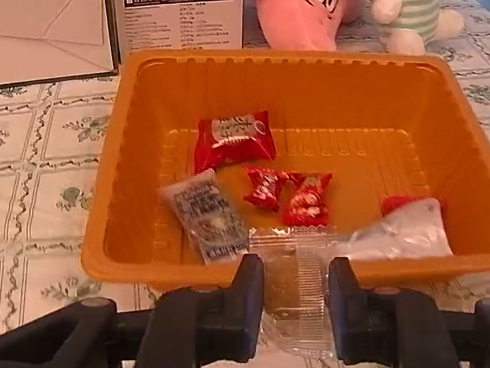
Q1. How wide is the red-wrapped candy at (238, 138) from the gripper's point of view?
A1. Probably around 3.6 cm.

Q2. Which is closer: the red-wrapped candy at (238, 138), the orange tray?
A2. The red-wrapped candy is closer to the camera.

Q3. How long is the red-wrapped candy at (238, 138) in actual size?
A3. Maybe 6.1 cm.

